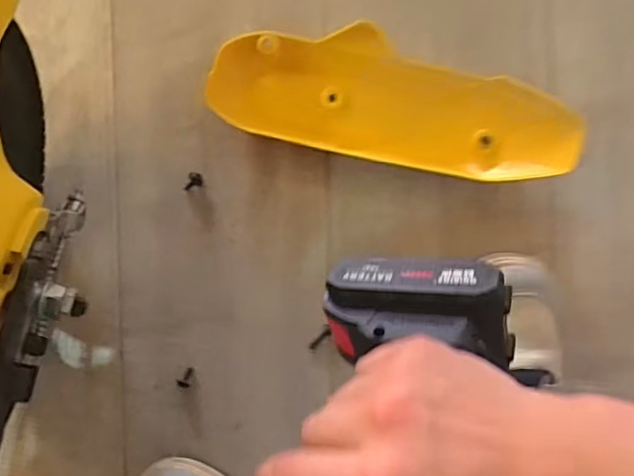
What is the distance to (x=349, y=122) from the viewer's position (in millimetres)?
505

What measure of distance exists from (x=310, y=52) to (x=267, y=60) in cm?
3.8

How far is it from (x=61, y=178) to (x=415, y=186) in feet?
1.08

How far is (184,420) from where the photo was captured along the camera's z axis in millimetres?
542

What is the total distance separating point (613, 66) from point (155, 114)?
42.0cm

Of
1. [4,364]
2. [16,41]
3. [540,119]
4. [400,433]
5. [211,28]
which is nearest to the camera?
[400,433]

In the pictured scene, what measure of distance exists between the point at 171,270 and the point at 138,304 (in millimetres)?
47

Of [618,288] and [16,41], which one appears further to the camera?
[618,288]

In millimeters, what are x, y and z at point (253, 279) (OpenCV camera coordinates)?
(-59, 38, 530)

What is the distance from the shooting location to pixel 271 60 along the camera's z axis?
0.50 m

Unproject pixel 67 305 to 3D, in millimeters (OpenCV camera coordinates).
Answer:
(-163, 44, 374)

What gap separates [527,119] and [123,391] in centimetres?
44.4

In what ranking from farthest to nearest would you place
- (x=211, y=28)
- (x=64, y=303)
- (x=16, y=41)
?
(x=211, y=28)
(x=16, y=41)
(x=64, y=303)

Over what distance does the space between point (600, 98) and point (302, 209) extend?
11.31 inches

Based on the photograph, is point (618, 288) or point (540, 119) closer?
point (540, 119)

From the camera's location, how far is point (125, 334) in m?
0.55

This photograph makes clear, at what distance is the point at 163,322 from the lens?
1.789ft

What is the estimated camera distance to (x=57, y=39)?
1.762ft

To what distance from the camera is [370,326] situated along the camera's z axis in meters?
0.32

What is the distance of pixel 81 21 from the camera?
21.09 inches

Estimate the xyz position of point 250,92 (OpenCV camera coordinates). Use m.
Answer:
(-0.058, -0.128, 0.504)

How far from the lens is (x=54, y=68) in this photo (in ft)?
1.78

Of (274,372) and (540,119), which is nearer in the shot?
(540,119)
